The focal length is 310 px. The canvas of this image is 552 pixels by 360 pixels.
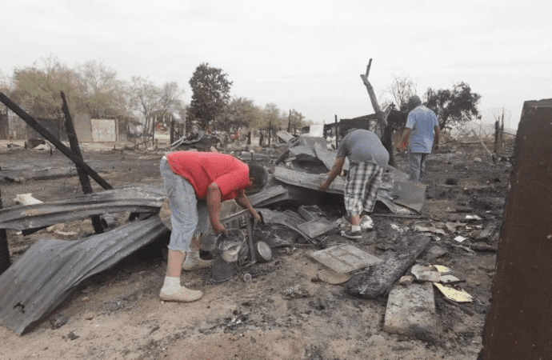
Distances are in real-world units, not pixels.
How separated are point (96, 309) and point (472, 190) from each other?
7.21 metres

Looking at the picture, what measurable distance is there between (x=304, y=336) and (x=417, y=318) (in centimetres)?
84

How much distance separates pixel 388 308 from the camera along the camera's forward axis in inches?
94.8

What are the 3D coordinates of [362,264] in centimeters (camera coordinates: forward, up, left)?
(317, -87, -89)

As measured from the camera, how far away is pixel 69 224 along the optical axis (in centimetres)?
517

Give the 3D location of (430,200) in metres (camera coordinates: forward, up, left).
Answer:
(6.03, -0.40, -3.02)

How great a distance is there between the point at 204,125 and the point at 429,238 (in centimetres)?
2386

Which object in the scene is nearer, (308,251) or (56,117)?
(308,251)

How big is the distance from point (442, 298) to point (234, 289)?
1.83 m

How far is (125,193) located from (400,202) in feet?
14.2

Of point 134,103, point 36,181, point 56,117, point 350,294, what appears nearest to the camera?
point 350,294

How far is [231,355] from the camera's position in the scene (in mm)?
2027

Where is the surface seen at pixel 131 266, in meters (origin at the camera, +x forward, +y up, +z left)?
(3.55, -0.99, 1.67)

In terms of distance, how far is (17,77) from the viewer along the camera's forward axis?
22734 millimetres

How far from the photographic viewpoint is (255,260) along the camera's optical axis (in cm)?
333

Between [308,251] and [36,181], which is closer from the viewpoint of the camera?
[308,251]

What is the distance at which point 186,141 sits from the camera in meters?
17.0

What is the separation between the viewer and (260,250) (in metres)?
3.33

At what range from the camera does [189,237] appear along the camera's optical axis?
9.25 feet

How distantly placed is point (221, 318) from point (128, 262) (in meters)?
1.69

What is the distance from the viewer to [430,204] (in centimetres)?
571

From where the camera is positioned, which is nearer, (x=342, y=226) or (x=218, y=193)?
(x=218, y=193)

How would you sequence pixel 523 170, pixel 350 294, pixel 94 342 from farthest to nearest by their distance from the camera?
pixel 350 294 > pixel 94 342 > pixel 523 170
